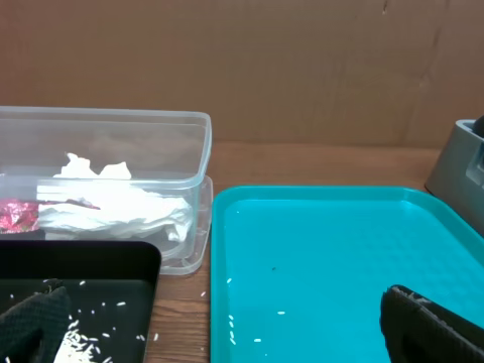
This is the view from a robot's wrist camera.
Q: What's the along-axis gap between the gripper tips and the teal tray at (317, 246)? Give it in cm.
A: Around 22.4 cm forward.
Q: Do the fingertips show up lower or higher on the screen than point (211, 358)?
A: The fingertips are higher in the photo.
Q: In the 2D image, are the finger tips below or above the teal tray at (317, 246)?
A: In the 2D image, the finger tips are below the teal tray at (317, 246).
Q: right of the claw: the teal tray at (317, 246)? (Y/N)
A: Y
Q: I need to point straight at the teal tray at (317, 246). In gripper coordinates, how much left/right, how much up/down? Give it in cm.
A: The gripper should go 10.0 cm right and 15.1 cm down.
